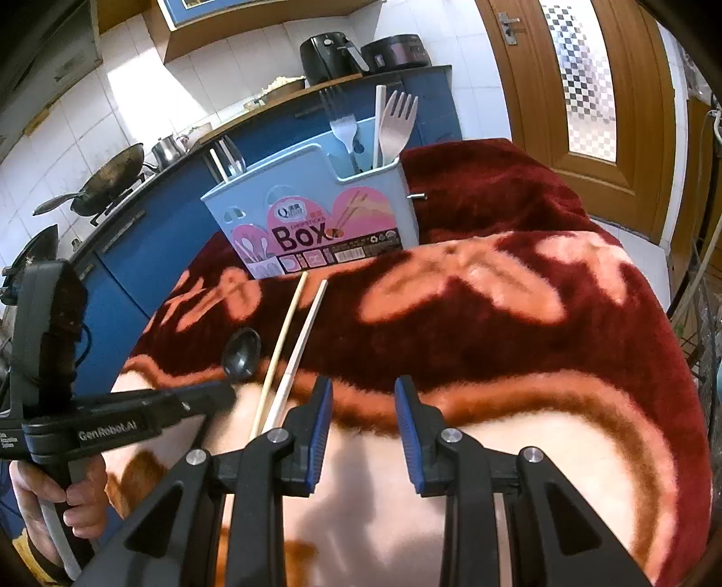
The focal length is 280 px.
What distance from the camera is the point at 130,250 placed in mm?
505

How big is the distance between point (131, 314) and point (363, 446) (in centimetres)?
75.6

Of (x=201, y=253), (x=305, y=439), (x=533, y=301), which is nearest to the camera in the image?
(x=305, y=439)

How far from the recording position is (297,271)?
0.27 m

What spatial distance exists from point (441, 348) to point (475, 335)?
0.02 meters

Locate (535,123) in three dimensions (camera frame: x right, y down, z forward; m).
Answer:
(0.818, -0.892, 0.877)

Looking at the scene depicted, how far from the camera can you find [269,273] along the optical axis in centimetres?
28.2

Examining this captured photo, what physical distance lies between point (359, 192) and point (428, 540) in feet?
0.74

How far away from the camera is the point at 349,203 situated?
0.21 metres

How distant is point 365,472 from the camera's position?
0.388 feet

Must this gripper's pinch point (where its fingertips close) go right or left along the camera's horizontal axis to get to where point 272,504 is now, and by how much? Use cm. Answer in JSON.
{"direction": "left", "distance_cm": 2.2}

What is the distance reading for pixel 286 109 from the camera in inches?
24.77

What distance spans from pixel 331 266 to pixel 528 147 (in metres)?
1.37

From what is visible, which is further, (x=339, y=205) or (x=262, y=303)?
(x=262, y=303)

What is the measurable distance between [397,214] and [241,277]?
0.754ft

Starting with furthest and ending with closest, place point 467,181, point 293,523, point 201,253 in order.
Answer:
point 201,253, point 467,181, point 293,523

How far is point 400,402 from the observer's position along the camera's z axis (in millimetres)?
105

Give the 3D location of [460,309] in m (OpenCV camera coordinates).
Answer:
(0.062, -0.003, 0.167)

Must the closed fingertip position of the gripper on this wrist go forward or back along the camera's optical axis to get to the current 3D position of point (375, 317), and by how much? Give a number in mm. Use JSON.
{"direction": "forward", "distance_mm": 58}

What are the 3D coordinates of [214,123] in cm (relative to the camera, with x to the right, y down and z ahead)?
(-63.7, -82.3, 85.8)

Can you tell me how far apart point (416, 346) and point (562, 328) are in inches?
3.51

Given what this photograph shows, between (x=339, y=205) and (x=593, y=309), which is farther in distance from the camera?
(x=339, y=205)

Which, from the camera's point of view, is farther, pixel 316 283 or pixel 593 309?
pixel 316 283

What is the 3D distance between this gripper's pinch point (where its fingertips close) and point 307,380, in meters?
0.05

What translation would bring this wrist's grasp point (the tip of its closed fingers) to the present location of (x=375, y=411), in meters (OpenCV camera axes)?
(0.006, 0.015, 0.010)

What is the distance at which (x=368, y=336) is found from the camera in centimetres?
17.7

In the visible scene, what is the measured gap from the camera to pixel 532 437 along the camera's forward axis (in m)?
0.10
